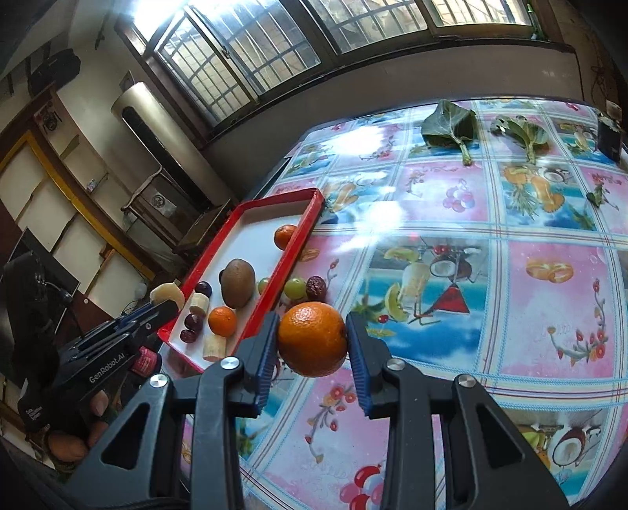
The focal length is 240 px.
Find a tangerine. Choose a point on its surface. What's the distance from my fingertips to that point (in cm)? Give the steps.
Where the fingertips would meet: at (313, 325), depth ≈ 12.9 cm
Tangerine: at (284, 232), depth ≈ 30.1 cm
Forward = object depth − fingertip depth = 30.1 − 12.9 = 17.2 cm
Right of the fingertips ≈ -3.5 cm
Down from the fingertips ≈ -6.9 cm
Straight-line distance = √(forward² + right² + down²) = √(17.2² + (-3.5)² + (-6.9)²) = 18.9 cm
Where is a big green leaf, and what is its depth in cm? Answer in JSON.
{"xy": [450, 124], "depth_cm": 31.2}
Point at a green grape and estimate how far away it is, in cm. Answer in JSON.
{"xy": [295, 285], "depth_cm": 25.2}
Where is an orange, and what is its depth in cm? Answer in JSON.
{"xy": [310, 335], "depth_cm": 10.3}
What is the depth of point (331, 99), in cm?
109.4
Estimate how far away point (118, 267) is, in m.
1.51
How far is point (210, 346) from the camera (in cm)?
23.8
